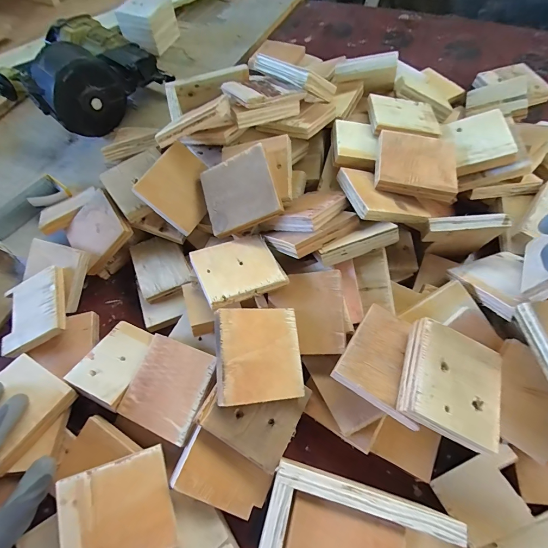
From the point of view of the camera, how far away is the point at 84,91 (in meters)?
0.512

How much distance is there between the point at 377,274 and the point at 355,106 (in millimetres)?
275

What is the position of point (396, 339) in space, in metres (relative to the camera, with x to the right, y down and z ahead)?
(0.122, 0.065, 0.323)

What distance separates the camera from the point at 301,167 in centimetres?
46.5

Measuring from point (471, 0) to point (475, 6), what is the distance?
3.5 centimetres

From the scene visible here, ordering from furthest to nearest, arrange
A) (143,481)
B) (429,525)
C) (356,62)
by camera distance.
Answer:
(356,62) > (143,481) > (429,525)

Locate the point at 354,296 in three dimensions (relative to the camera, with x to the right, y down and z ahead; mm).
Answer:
(93, 26, 372)

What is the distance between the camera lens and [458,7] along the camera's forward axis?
1589 mm

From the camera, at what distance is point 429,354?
11.30 inches

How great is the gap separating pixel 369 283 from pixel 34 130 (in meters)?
0.658

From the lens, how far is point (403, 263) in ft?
1.351

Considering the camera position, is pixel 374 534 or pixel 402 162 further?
pixel 402 162

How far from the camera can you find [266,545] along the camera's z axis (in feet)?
0.774

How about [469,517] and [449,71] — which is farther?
[449,71]

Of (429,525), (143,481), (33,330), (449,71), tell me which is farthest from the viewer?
(449,71)

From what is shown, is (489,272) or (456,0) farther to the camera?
(456,0)

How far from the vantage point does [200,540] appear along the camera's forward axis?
0.289 m

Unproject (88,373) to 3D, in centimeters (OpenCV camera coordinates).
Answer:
(-20.6, 11.0, 34.1)

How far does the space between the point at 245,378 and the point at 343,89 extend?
43.7cm

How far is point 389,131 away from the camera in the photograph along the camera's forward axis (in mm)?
411

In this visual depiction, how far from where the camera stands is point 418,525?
0.241 meters

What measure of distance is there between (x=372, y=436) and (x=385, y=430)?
2.0 centimetres

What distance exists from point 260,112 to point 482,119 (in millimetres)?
291
